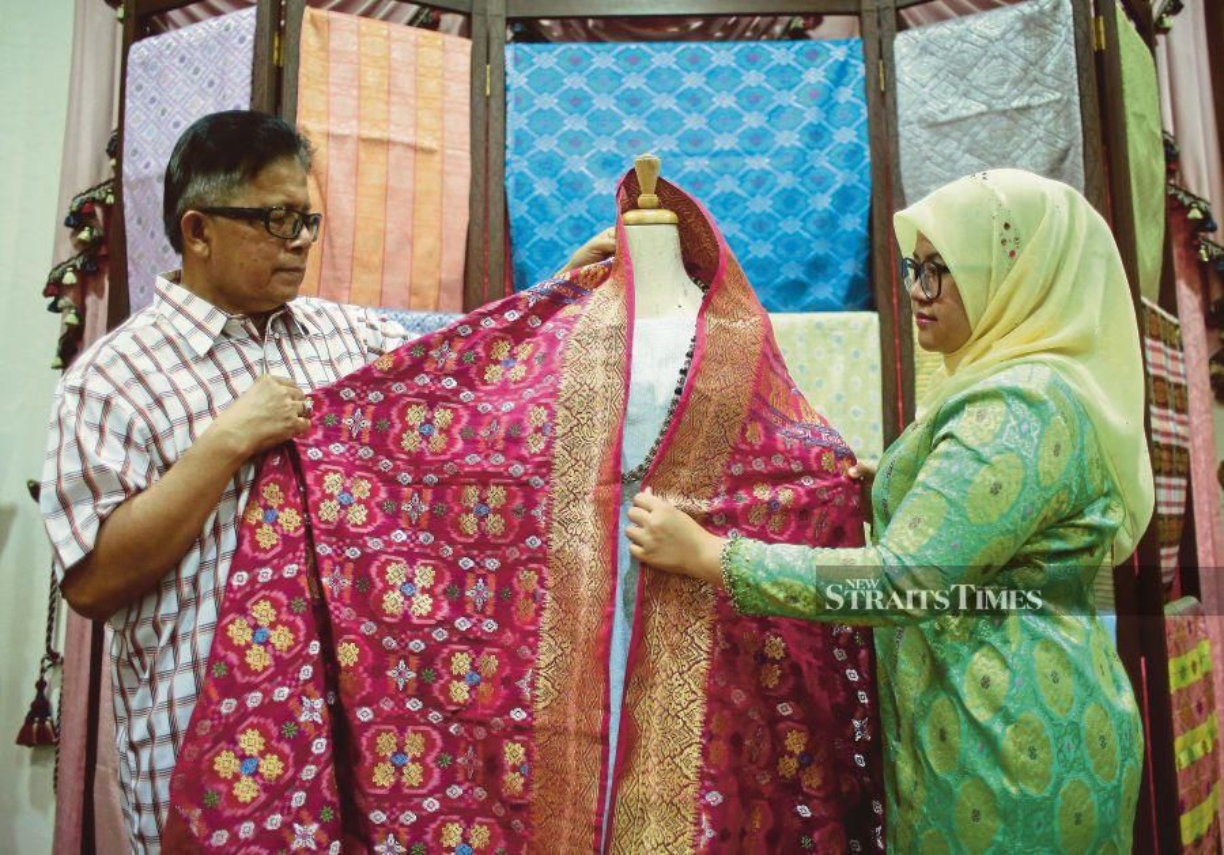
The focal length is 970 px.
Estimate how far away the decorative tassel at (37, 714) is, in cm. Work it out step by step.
Opposite edges: (44, 680), (21, 746)
Real size ~ 21.4 cm
Size in pixels = sqrt((44 - 21)**2 + (746 - 680)**2) = 70 px
Distance from the camera = focal length * real size / size in pixels = 970 * 21.4 / 70 = 296.5 cm
